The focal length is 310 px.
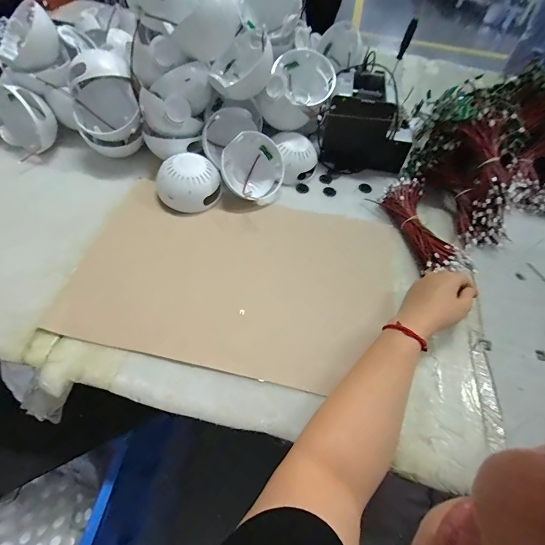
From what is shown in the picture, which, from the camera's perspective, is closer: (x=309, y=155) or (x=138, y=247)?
(x=138, y=247)

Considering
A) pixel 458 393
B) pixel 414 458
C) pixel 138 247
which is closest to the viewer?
pixel 414 458

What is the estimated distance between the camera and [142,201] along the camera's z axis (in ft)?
1.77

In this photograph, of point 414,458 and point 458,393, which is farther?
point 458,393

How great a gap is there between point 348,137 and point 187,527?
2.621 feet

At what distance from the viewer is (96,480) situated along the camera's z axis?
0.65 metres

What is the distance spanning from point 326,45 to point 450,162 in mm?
392

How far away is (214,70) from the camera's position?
0.55m

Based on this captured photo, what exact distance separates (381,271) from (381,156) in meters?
0.27

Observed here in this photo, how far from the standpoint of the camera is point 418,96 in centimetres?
103.3

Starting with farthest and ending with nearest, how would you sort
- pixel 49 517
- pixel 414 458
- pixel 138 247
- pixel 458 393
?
1. pixel 49 517
2. pixel 138 247
3. pixel 458 393
4. pixel 414 458

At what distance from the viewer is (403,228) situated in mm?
555

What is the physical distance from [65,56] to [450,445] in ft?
2.87

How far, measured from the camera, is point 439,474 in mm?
361

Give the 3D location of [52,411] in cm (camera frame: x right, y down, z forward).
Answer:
(-28.2, 17.8, 39.8)

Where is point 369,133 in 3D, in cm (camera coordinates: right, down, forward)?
(19.3, -27.8, 61.8)

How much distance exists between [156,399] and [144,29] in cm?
65.1

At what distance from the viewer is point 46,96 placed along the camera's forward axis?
0.58m

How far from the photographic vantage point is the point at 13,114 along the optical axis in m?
0.59

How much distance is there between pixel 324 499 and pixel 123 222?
47.4 cm

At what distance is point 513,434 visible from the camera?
389 millimetres

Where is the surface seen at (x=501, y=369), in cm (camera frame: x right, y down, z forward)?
(32.6, 13.7, 44.1)

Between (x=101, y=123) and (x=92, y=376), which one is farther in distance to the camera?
(x=101, y=123)
